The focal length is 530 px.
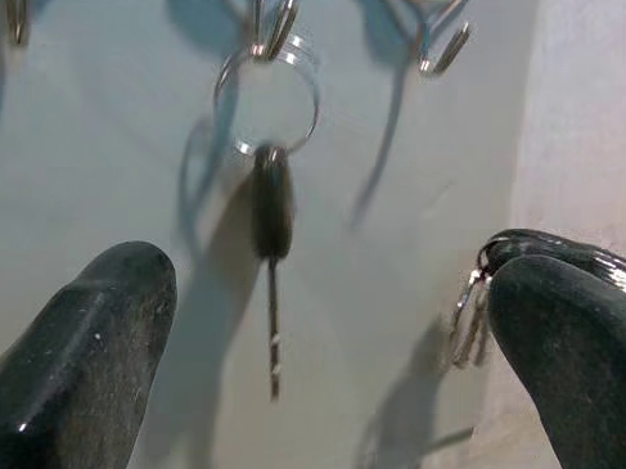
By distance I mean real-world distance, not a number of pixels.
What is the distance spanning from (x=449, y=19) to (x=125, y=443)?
0.170 meters

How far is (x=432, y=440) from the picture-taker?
0.245m

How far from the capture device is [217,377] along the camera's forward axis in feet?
0.572

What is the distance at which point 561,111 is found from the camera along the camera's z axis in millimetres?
234

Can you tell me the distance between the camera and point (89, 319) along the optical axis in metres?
0.068

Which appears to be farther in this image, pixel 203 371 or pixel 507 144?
pixel 507 144

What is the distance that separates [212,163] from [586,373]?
0.113 metres

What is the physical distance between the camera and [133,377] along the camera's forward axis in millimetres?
80

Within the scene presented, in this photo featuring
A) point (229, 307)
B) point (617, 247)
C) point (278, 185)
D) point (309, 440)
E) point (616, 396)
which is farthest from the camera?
point (617, 247)

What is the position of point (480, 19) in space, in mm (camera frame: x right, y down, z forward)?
(62, -79, 192)

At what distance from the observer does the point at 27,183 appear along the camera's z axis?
130 mm

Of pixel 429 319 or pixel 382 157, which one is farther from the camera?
pixel 429 319

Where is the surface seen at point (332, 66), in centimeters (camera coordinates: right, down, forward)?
(0.6, -5.4, 16.6)

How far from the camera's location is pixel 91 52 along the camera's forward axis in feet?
0.428

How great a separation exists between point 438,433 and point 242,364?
0.118 meters

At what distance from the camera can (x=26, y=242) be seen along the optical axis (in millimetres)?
134

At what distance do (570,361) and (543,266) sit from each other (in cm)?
1.8

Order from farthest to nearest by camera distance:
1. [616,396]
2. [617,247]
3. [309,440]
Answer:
[617,247] → [309,440] → [616,396]

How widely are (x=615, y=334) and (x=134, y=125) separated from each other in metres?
0.121

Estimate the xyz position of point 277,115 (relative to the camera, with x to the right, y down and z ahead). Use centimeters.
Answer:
(-1.1, -3.7, 16.0)

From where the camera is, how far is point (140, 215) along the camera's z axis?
147 mm

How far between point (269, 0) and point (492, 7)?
0.307 feet

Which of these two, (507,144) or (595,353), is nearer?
(595,353)
